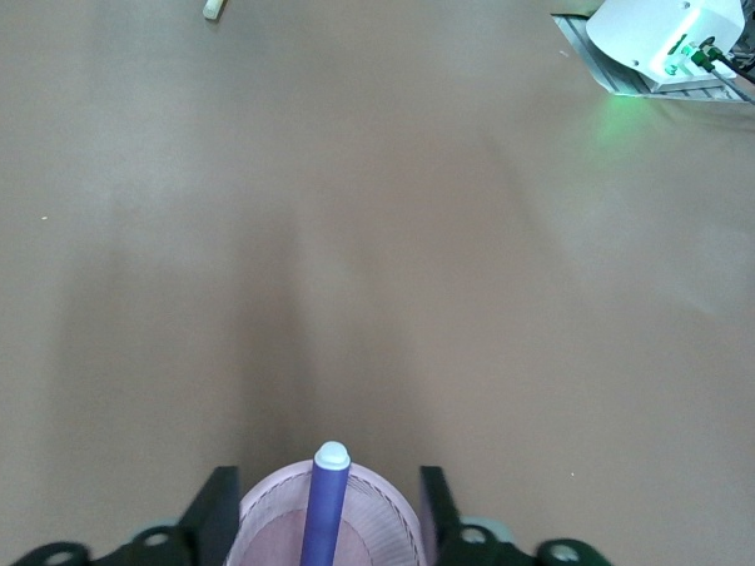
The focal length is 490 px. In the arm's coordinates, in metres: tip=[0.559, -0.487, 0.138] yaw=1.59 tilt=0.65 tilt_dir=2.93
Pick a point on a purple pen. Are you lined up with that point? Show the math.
Purple pen: pixel (326, 527)
Spot straight below the gripper: (315, 511)
Offset right in the image ≈ 0.006 m
Offset up in the image ≈ -0.005 m
Image right, in the arm's axes = (cos(yaw), sin(yaw)) = (cos(1.59), sin(1.59)) = (-0.019, 1.000)
Image up, in the arm's axes = (-sin(yaw), cos(yaw)) = (-1.000, -0.019)
Move = offset right × image right + offset up × image up = 0.006 × (-0.019, 1.000) + (-0.005) × (-1.000, -0.019) = (0.005, 0.006) m
Goal = tip + move = (0.559, -0.487) + (0.005, 0.006) = (0.564, -0.481) m
Distance to move = √(0.005² + 0.006²) = 0.008 m
Lined up (within 0.02 m)? 0.008 < 0.02, so yes
